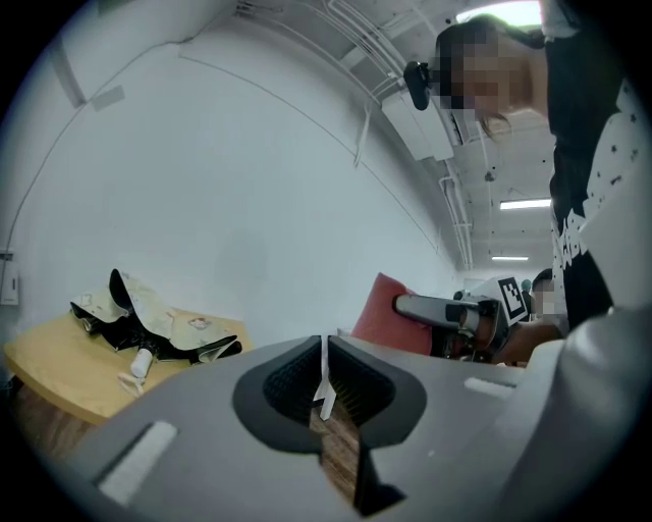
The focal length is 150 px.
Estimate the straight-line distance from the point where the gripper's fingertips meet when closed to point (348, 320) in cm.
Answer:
111.8

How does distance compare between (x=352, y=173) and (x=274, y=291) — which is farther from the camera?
(x=352, y=173)

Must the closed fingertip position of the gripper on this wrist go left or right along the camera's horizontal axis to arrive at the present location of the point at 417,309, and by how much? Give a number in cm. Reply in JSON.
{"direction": "right", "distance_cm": 10.5}

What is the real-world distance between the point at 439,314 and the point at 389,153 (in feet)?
6.81

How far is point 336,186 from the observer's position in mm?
1058

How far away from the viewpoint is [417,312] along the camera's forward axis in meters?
0.17

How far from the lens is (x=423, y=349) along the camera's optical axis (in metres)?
0.17

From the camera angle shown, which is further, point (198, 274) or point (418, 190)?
point (418, 190)

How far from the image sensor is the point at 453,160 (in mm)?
1665

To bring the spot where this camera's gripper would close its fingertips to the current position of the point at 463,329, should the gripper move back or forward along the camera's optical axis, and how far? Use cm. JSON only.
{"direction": "forward", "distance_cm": 3.2}

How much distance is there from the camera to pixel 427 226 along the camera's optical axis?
225.1 cm

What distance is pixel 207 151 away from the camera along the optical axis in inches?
21.93

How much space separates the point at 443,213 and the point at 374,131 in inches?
95.74

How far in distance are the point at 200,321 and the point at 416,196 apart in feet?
8.62

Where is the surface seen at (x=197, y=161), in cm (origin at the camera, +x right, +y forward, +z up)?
(-61.7, 53.5, 47.4)

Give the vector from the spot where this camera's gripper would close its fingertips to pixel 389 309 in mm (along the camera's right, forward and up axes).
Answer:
(75, 76, -11)

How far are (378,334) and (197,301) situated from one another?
0.76 meters

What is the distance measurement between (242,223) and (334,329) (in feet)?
2.95

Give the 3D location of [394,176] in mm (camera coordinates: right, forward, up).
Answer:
(823, 1608, 987)

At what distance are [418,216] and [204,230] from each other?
95.07 inches

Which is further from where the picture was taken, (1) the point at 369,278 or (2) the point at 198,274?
(1) the point at 369,278

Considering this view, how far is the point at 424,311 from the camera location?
0.536ft

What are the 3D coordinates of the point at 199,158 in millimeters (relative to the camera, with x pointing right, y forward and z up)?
(-612, 539, 493)

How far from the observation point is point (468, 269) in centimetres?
405.8

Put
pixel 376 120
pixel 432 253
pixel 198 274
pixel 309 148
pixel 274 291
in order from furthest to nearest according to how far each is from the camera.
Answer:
pixel 432 253 → pixel 376 120 → pixel 309 148 → pixel 274 291 → pixel 198 274

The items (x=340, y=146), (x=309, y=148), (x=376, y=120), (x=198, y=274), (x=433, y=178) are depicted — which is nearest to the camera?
(x=198, y=274)

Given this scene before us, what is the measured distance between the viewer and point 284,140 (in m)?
0.81
